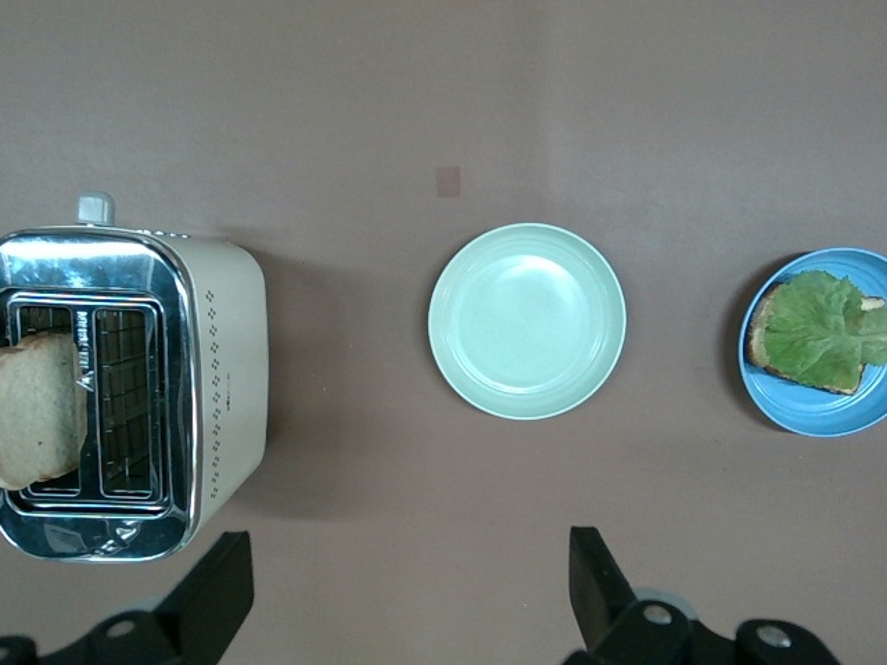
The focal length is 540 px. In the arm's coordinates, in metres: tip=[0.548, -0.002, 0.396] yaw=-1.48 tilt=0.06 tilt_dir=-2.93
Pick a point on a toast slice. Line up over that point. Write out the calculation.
Toast slice: pixel (42, 395)
Spot straight below the gripper: (435, 345)
Error right in the picture ≈ -0.274 m
Error up in the picture ≈ -0.002 m
Picture right, in the arm's axes = (cos(yaw), sin(yaw)) = (cos(-1.48), sin(-1.48)) = (0.091, -0.996)
Picture up, in the arm's axes = (-sin(yaw), cos(yaw)) = (0.996, 0.091)
Move = error right × picture right + error up × picture up = -0.274 × (0.091, -0.996) + (-0.002) × (0.996, 0.091) = (-0.027, 0.273) m
Target = tip + move = (0.548, -0.002) + (-0.027, 0.273) = (0.521, 0.271) m
Distance to move = √((-0.027)² + 0.273²) = 0.274 m
Lined up before moving (within 0.02 m)? 0.274 ≥ 0.02, so no
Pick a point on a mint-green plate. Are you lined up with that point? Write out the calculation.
Mint-green plate: pixel (528, 304)
Spot straight below the gripper: (435, 345)
Error right in the picture ≈ 0.096 m
Error up in the picture ≈ 0.039 m
Picture right, in the arm's axes = (cos(yaw), sin(yaw)) = (cos(-1.48), sin(-1.48)) = (0.091, -0.996)
Picture up, in the arm's axes = (-sin(yaw), cos(yaw)) = (0.996, 0.091)
Move = error right × picture right + error up × picture up = 0.096 × (0.091, -0.996) + 0.039 × (0.996, 0.091) = (0.048, -0.092) m
Target = tip + move = (0.548, -0.002) + (0.048, -0.092) = (0.596, -0.094) m
Distance to move = √(0.048² + (-0.092)²) = 0.104 m
Lined up (within 0.02 m)? 0.104 ≥ 0.02, so no
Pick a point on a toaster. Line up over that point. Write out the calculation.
Toaster: pixel (161, 311)
Spot straight below the gripper: (435, 345)
Error right in the picture ≈ -0.189 m
Error up in the picture ≈ 0.054 m
Picture right, in the arm's axes = (cos(yaw), sin(yaw)) = (cos(-1.48), sin(-1.48)) = (0.091, -0.996)
Picture up, in the arm's axes = (-sin(yaw), cos(yaw)) = (0.996, 0.091)
Move = error right × picture right + error up × picture up = -0.189 × (0.091, -0.996) + 0.054 × (0.996, 0.091) = (0.037, 0.193) m
Target = tip + move = (0.548, -0.002) + (0.037, 0.193) = (0.585, 0.191) m
Distance to move = √(0.037² + 0.193²) = 0.197 m
Lined up before moving (within 0.02 m)? 0.197 ≥ 0.02, so no
